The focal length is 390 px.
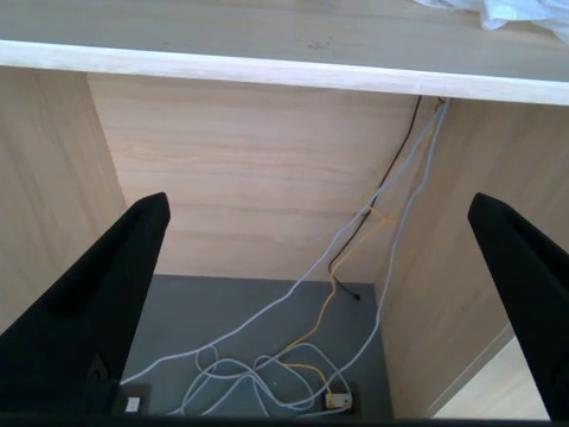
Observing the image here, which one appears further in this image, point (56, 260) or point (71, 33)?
point (56, 260)

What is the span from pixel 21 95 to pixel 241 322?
80.6 centimetres

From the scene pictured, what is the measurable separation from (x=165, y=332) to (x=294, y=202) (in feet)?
1.79

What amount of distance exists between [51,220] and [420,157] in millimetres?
768

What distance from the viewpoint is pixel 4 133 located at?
0.60m

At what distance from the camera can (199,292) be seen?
4.089 feet

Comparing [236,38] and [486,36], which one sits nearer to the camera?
[236,38]

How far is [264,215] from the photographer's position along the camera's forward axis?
1.09 meters

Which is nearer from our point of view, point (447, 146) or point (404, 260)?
point (447, 146)

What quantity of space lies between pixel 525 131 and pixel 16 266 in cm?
81.3

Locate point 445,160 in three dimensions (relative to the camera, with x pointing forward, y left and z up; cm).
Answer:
(81.4, -33.6, 10.9)

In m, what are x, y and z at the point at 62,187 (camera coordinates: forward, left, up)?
(0.755, 0.418, 0.048)

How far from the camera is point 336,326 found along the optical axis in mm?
1182

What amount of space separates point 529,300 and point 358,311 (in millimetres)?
1167

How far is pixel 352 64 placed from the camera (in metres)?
0.26

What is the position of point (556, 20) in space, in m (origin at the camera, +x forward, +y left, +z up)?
(0.329, -0.229, 0.162)

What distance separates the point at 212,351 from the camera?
3.713 feet

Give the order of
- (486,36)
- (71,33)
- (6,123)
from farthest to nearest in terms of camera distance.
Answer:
(6,123) > (486,36) > (71,33)

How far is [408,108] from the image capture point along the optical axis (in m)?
0.85

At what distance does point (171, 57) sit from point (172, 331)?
104.3 centimetres

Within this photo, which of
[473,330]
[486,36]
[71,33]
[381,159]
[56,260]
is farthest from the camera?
[381,159]

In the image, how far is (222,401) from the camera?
41.26 inches

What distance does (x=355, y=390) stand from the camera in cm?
107.2
